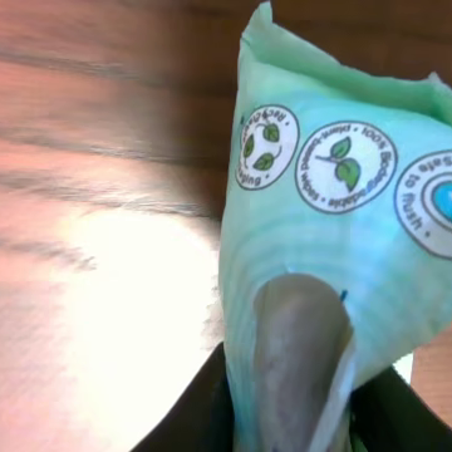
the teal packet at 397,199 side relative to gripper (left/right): Right.
